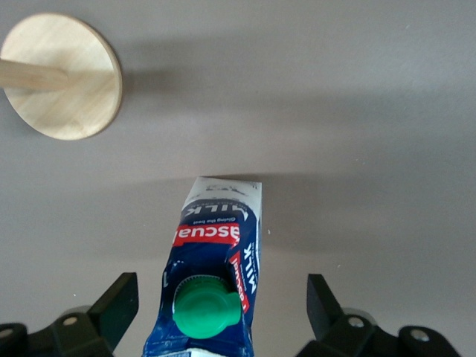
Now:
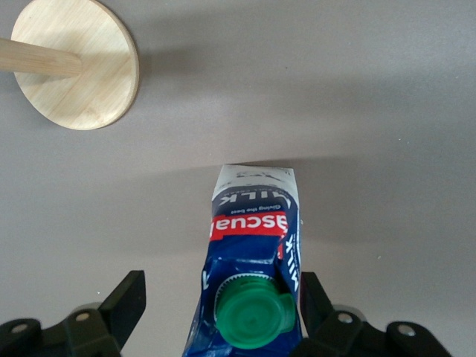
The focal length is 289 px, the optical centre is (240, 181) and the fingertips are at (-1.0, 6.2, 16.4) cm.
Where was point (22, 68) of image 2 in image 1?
[11, 84]
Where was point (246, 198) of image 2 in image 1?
[208, 210]
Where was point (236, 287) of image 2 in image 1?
[191, 286]
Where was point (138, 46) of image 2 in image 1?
[122, 66]
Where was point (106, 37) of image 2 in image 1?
[93, 56]
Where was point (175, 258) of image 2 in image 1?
[150, 262]
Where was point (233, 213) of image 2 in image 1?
[195, 223]
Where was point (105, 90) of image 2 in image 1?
[89, 104]
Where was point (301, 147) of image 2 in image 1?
[269, 163]
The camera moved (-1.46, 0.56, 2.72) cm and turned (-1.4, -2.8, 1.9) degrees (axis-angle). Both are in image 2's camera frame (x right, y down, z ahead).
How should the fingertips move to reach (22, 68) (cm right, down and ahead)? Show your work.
In image 1: (11, 84)
Lens distortion: small
With the camera's turn undone = (11, 84) rotated by (1.4, 2.8, -1.9) degrees = (28, 87)
Shift in y = 87 - 68 = 19 px
Pixels from centre = 87 - 181 = -94 px
Depth = (focal length · move down - pixels from centre · move ahead) / shift = (289 · 0.56 - (-94) · 2.72) / 19 = (161.84 - (-255.68)) / 19 = 417.52 / 19 = 22.0 cm
Right of the camera ≈ -16.8 cm
Down from the camera ≈ -8.7 cm
Offset = (right, down, depth) - fingertips = (-16.8, -8.7, 22.0) - (-1.0, 6.2, 16.4) = (-15.8, -14.9, 5.6) cm
Between the fingers? no
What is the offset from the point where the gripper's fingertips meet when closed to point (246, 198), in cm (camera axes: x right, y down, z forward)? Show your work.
In image 1: (208, 210)
Lens distortion: small
With the camera's turn undone = (208, 210) rotated by (1.4, 2.8, -1.9) degrees = (223, 204)
Shift in x = 223 - 246 = -23 px
Pixels from centre = 223 - 240 = -17 px
Depth = (focal length · move right - pixels from centre · move ahead) / shift = (289 · (-1.46) - (-17) · 2.72) / (-23) = (-421.94 - (-46.24)) / (-23) = -375.7 / (-23) = 16.3 cm
Right of the camera = (x - centre x) · depth / focal length = (246 - 240) · 16.3 / 289 = 0.3 cm
Down from the camera = (y - centre y) · depth / focal length = (198 - 181) · 16.3 / 289 = 1.0 cm
Offset = (right, down, depth) - fingertips = (0.3, 1.0, 16.3) - (-1.0, 6.2, 16.4) = (1.3, -5.2, -0.1) cm
Between the fingers? no
